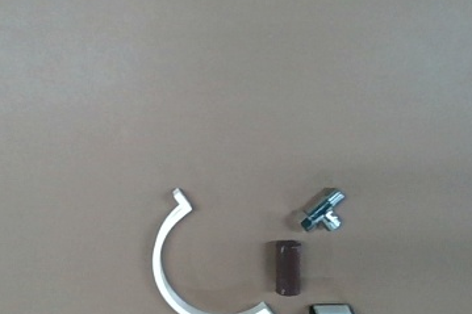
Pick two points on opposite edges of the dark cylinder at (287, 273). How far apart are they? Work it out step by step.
Actual span ≈ 6.4 cm
Edge pixels: (287, 241), (287, 294)
Apparent span = 294 - 241 = 53 px
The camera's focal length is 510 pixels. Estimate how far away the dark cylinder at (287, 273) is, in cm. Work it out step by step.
Depth = focal length · actual span / apparent span = 510 · 6.4 / 53 = 61.6 cm
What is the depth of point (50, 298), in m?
0.642
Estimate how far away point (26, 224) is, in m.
0.626
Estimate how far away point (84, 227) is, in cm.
62.3
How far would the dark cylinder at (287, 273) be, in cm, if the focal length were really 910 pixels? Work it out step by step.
Depth = focal length · actual span / apparent span = 910 · 6.4 / 53 = 109.9 cm
